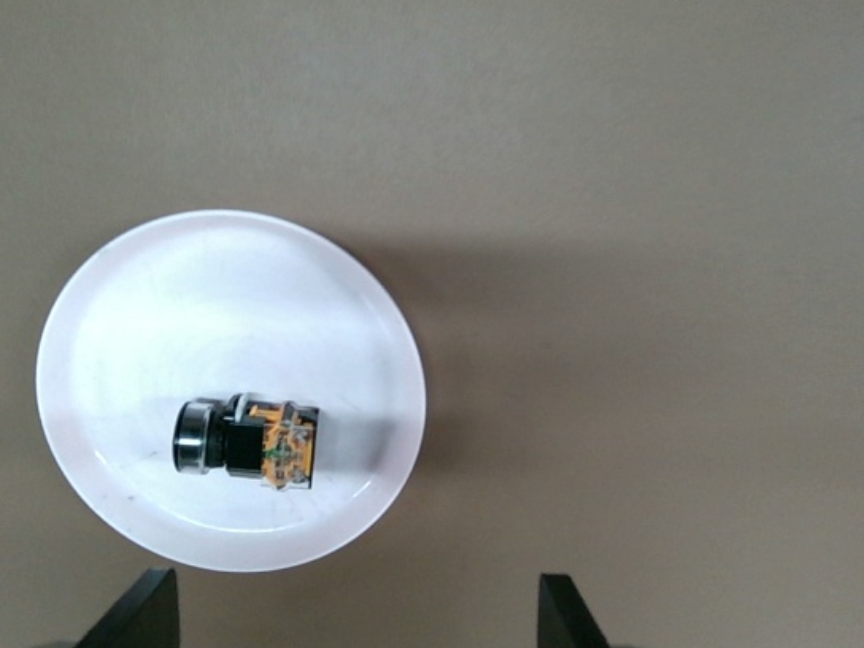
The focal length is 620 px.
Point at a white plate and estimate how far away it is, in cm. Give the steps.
Position in the image: (215, 305)
Edges: (37, 391), (424, 391)
Apparent span = 424 - 37 = 387 px
Real span ≈ 18.4 cm
Depth = focal length · real span / apparent span = 620 · 18.4 / 387 = 29.5 cm
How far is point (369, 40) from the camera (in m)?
0.27
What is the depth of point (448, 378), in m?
0.32
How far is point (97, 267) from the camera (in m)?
0.28
